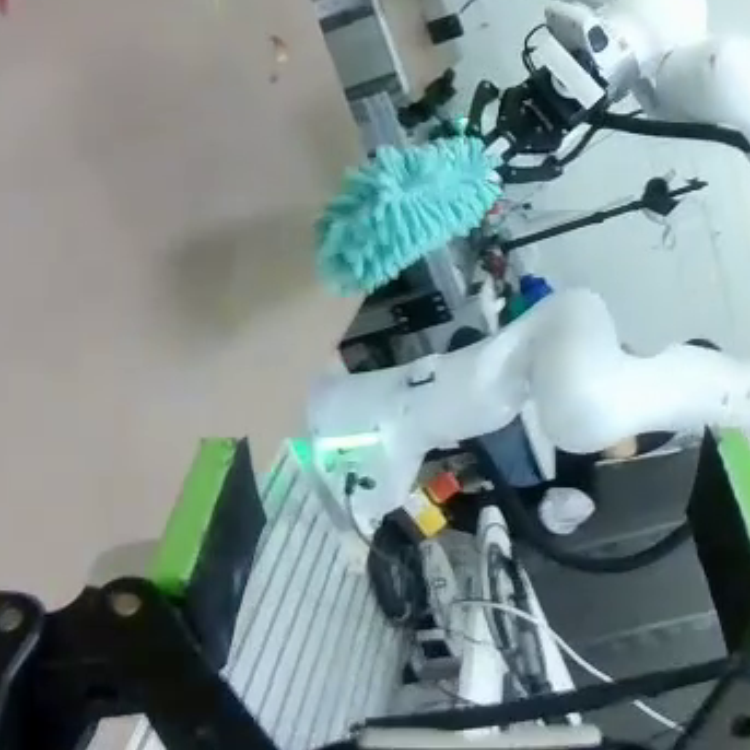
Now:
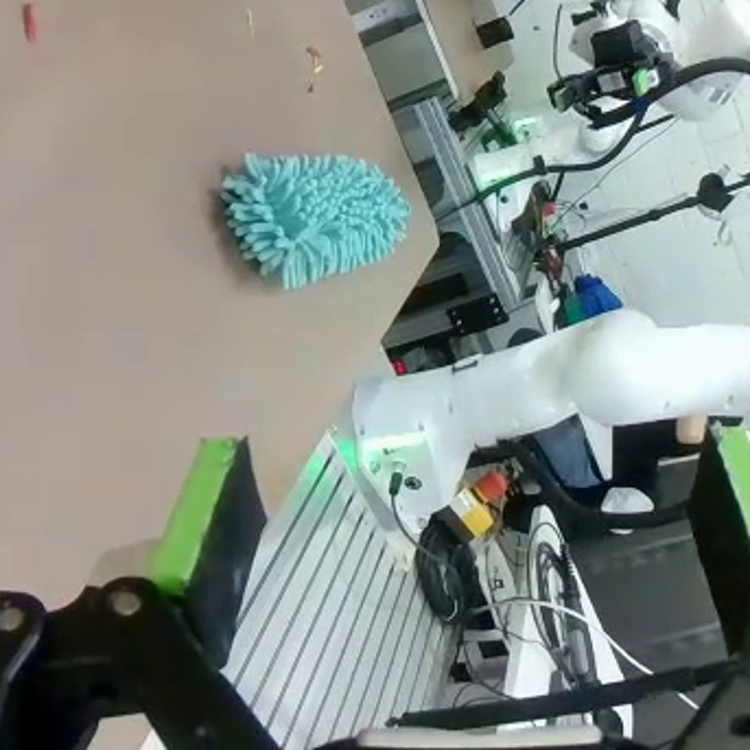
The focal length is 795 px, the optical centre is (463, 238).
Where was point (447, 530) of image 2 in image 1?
[398, 530]
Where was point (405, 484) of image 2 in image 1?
[359, 484]
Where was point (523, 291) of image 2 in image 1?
[467, 290]
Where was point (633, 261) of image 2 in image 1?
[575, 262]
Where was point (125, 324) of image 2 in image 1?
[96, 318]
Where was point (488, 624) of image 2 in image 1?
[431, 624]
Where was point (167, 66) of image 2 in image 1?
[139, 49]
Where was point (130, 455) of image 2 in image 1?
[102, 457]
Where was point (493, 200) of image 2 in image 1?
hidden
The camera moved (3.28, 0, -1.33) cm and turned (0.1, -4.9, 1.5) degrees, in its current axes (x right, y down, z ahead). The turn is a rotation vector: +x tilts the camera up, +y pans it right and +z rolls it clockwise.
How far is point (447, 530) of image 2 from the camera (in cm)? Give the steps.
Match in image 1: (398, 530)
Lens distortion: too large to triangulate
Depth ≈ 105.4 cm
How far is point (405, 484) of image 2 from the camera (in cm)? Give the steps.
Match in image 1: (359, 484)
Lens distortion: too large to triangulate
Depth ≈ 94.7 cm
